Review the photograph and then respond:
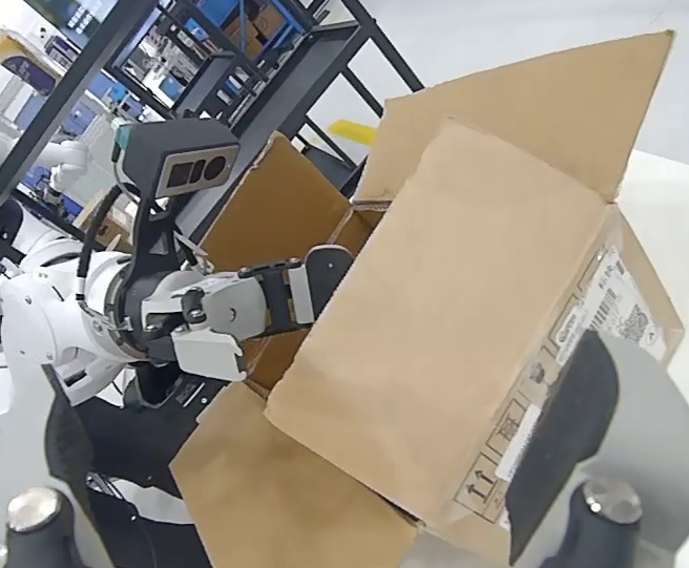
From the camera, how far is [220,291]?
314mm

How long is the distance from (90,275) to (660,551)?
1.228 feet

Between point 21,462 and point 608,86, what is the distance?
39.4 cm

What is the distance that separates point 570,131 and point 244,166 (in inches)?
30.10

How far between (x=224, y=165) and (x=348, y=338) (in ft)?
0.455

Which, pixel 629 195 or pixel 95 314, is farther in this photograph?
pixel 629 195

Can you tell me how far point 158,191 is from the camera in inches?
11.84

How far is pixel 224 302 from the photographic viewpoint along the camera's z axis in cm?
31.5

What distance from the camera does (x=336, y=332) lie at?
0.313 metres

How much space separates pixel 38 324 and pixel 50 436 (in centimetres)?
32.6

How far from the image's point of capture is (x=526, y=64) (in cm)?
43.9

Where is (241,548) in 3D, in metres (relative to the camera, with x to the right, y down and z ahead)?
(-0.083, 0.207, 0.376)

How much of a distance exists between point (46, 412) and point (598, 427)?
0.102 metres

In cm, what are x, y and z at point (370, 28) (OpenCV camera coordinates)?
(4.1, -48.5, 101.5)

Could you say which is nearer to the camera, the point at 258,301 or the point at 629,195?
the point at 258,301

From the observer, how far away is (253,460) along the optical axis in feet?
1.391

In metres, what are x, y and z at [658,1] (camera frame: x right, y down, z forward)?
(0.965, -0.867, 1.611)

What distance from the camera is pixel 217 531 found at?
402mm

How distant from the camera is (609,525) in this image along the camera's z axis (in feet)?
0.223

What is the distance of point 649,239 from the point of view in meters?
0.470
